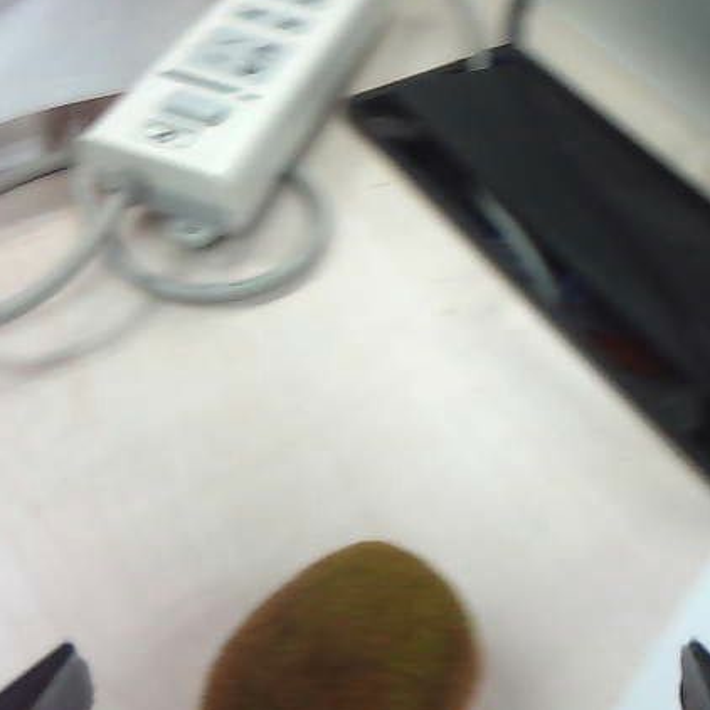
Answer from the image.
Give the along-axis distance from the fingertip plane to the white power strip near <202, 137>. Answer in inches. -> 8.6
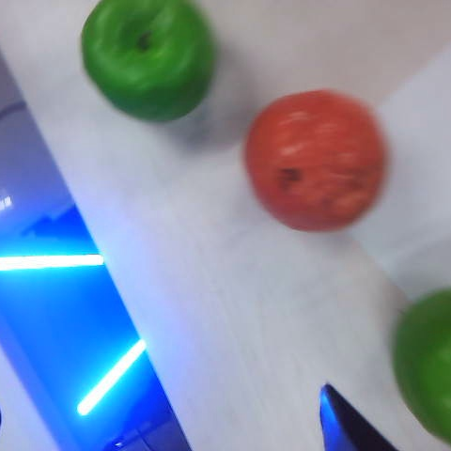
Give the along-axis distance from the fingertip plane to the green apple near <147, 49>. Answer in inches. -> 7.5
